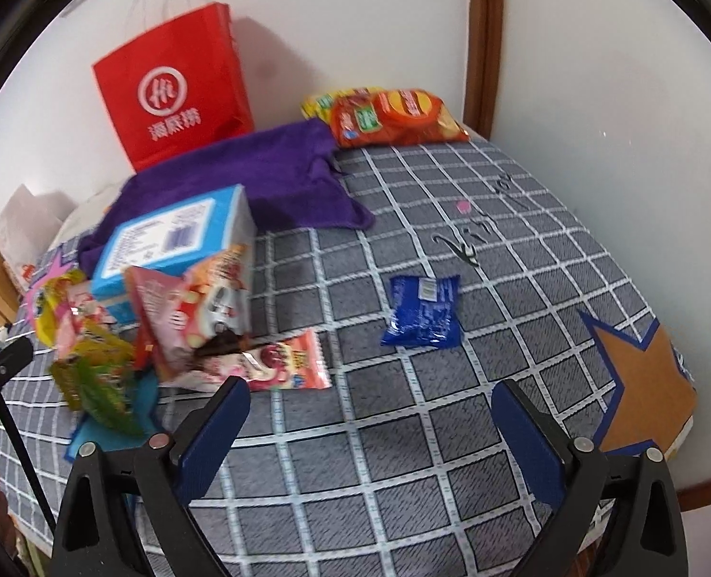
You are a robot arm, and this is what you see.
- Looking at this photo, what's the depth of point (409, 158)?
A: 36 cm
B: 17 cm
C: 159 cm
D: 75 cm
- A
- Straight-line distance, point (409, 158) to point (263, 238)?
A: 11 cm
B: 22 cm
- B
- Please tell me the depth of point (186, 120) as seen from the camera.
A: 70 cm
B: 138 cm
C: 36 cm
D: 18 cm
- C
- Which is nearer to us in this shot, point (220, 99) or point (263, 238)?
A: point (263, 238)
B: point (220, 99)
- A
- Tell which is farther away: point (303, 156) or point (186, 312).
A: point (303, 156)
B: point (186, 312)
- A
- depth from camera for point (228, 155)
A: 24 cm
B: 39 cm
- B
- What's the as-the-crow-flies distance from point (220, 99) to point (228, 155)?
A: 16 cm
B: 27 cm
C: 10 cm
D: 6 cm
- C
